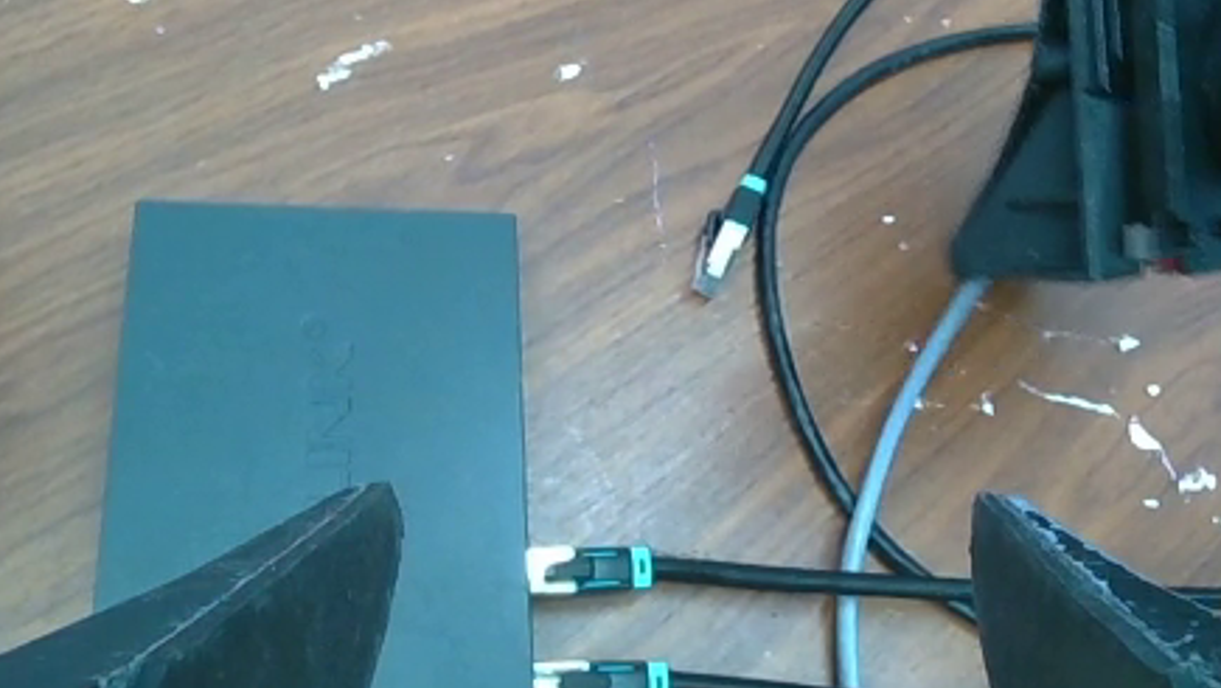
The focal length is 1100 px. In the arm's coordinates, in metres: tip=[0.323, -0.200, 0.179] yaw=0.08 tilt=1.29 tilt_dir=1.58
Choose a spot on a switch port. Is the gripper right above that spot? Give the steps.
Switch port: at (523, 397)
Spot straight below the gripper: (559, 669)
Gap right in the picture ~ -0.016 m
Gap up in the picture ~ 0.068 m
Picture right, in the arm's axes = (cos(yaw), sin(yaw)) = (cos(0.08), sin(0.08)) = (0.997, 0.080)
Picture up, in the arm's axes = (-sin(yaw), cos(yaw)) = (-0.080, 0.997)
Move = gap right * picture right + gap up * picture up = -0.016 * (0.997, 0.080) + 0.068 * (-0.080, 0.997) = (-0.021, 0.067) m
Target = tip + move = (0.323, -0.200) + (-0.021, 0.067) = (0.302, -0.133) m
Distance to move = sqrt((-0.021)**2 + 0.067**2) = 0.070 m
Lined up (within 0.02 m)? 0.070 >= 0.02, so no
